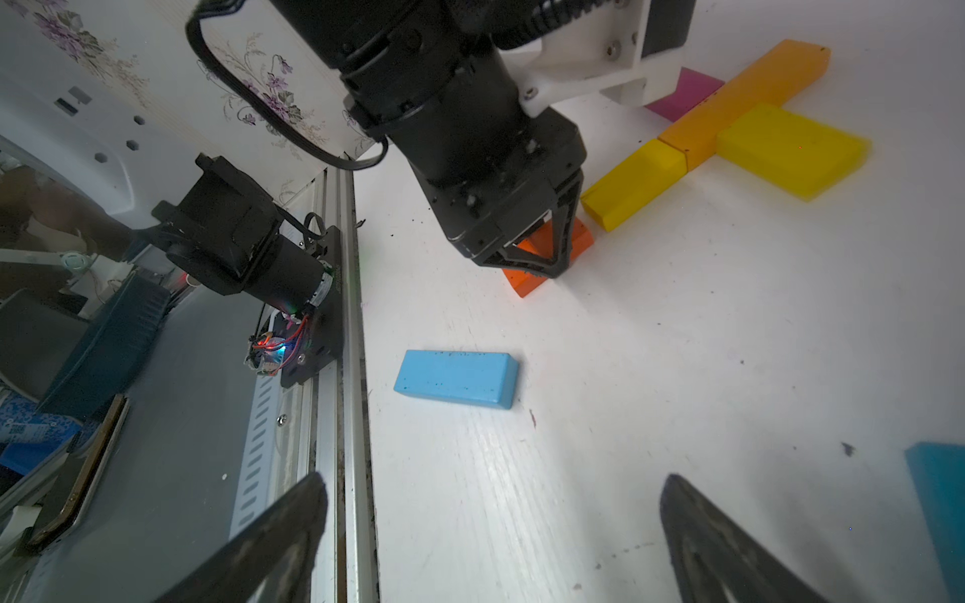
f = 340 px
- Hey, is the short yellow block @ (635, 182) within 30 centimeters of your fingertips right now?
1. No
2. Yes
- 2
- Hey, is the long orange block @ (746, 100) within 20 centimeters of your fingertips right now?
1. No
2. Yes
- 1
